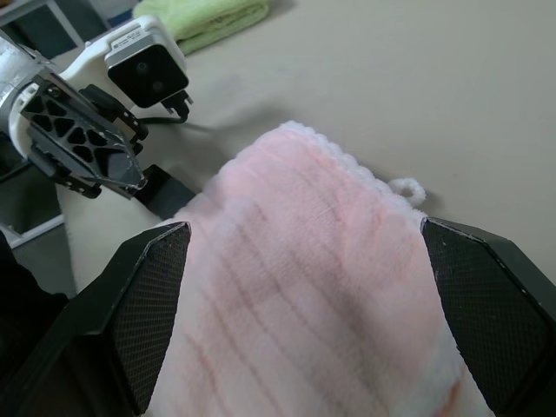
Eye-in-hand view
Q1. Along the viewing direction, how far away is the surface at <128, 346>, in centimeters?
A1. roughly 6.2 cm

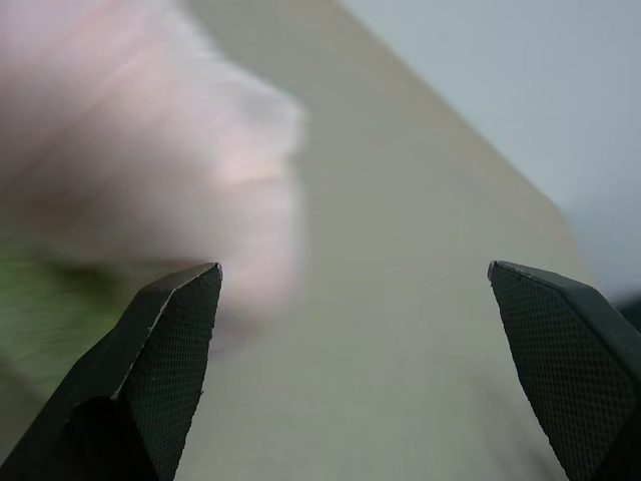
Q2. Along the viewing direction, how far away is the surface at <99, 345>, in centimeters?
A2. roughly 6.3 cm

